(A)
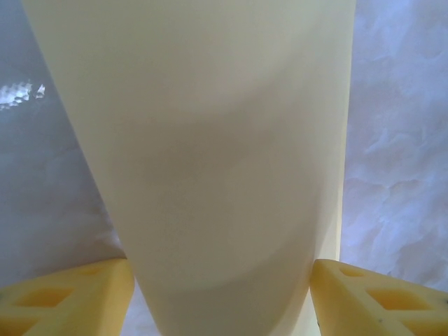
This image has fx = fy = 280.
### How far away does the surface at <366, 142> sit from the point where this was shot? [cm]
10.9 centimetres

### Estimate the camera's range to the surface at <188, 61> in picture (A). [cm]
6.5 centimetres

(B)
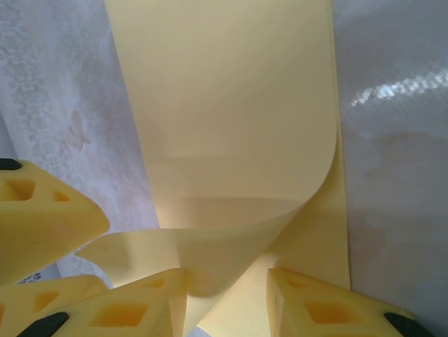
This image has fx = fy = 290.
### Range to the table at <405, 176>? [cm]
5.6 centimetres

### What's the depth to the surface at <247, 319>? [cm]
11.1 centimetres

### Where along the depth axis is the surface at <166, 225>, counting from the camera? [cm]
14.3 centimetres

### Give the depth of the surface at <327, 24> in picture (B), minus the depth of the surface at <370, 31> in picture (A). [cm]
-3.0 centimetres

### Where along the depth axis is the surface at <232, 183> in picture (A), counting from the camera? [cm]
8.0 centimetres

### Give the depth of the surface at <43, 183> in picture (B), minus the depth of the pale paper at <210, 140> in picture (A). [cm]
2.9 centimetres

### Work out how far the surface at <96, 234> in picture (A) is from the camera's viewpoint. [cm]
8.3 centimetres

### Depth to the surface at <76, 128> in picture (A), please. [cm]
6.8 centimetres

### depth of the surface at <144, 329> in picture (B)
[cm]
5.8 centimetres

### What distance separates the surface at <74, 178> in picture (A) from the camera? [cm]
7.4 centimetres

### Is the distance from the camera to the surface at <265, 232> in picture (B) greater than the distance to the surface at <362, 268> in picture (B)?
Yes

